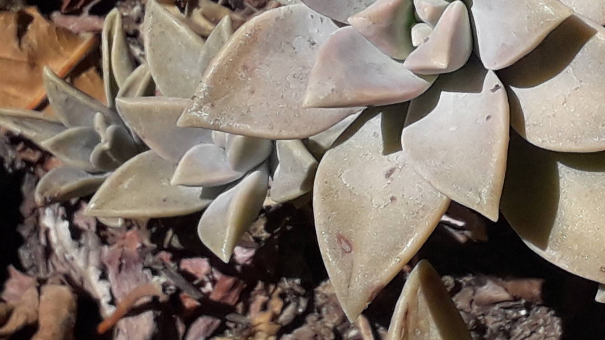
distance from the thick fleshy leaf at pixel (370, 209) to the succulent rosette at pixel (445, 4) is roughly 4 centimetres
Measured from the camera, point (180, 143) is 29 centimetres away.
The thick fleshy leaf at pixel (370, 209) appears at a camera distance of 24 centimetres.
